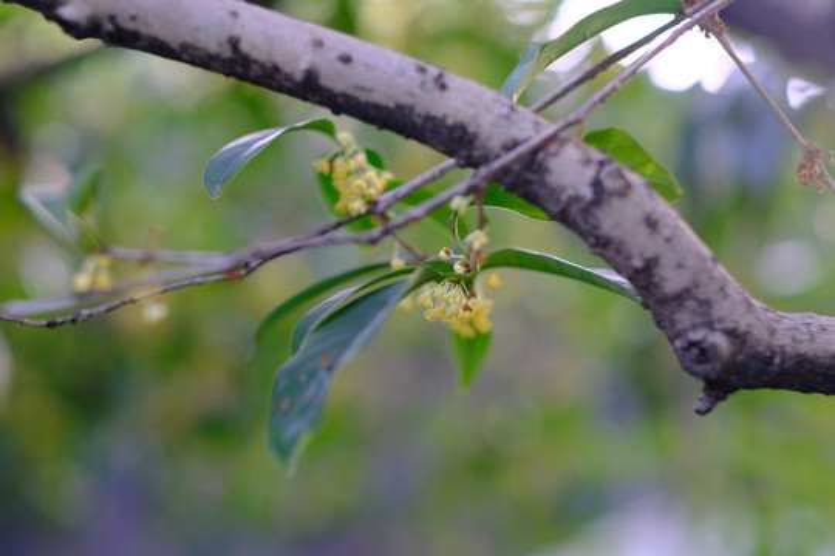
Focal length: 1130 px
- Which object lies further away from the lens, the knot on branch seen at [702, 352] or the flower cluster seen at [456, 306]?
- The flower cluster
- Guess the length of the flower cluster seen at [456, 306]. Measure in m.
- 0.031 meters
- Measure the width of the knot on branch seen at [702, 352] from the image. Measure in m.
- 0.017 meters
